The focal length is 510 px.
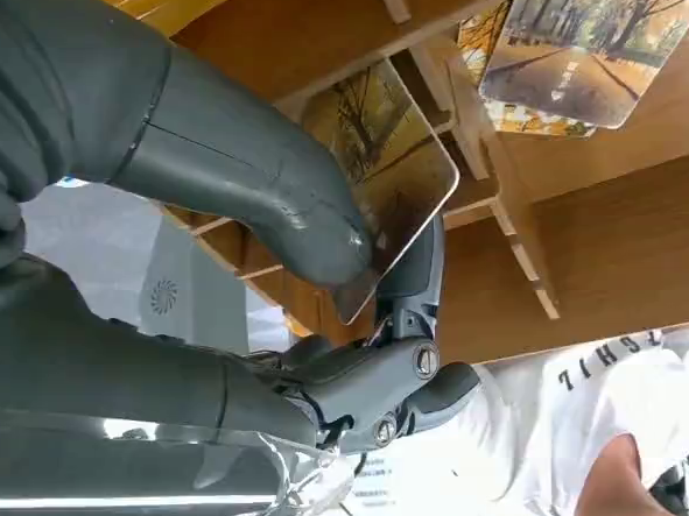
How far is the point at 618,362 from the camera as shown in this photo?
2.482 ft

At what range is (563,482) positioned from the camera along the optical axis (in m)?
0.72

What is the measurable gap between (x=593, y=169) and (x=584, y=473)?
67.3 centimetres

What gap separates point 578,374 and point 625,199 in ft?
2.04

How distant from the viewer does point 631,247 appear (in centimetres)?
20.5

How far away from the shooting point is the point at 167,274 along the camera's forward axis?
1360 millimetres

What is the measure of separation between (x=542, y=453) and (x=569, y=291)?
2.006 feet

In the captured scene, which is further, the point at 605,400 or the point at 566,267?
the point at 605,400

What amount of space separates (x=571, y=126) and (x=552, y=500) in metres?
0.72

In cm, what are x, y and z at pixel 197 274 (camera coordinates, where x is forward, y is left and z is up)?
(134.3, 38.1, -4.3)

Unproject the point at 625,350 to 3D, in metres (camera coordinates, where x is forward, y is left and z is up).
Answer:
(0.770, -0.445, -0.146)

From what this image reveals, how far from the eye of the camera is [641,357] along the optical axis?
77.3 centimetres

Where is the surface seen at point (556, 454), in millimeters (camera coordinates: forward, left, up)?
(728, -315, -293)

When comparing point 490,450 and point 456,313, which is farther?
point 490,450

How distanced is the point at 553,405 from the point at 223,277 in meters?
0.95

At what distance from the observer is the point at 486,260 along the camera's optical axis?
23.7cm

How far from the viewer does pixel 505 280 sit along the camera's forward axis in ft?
0.75

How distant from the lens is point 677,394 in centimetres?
79.8

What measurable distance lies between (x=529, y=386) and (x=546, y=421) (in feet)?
0.18

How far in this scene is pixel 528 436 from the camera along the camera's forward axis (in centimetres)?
71.9

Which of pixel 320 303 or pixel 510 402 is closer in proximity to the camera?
pixel 320 303
